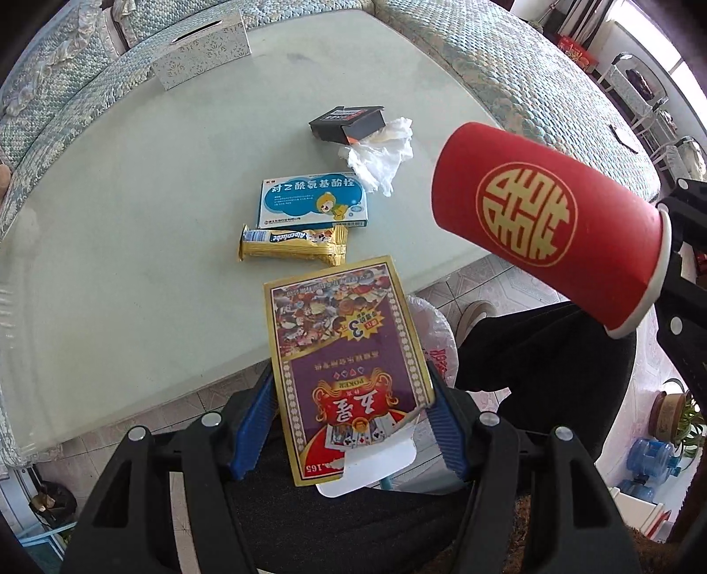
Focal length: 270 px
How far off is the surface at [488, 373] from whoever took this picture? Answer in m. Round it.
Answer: Somewhere near 0.51 meters.
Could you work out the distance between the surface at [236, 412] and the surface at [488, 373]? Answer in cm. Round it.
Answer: 56 centimeters
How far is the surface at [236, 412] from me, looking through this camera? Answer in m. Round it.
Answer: Maybe 0.08 meters.
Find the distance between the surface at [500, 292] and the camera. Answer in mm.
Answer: Roughly 761 millimeters.
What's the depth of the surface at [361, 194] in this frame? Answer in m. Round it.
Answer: About 0.26 meters from the camera.
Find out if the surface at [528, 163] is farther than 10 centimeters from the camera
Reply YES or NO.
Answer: NO.
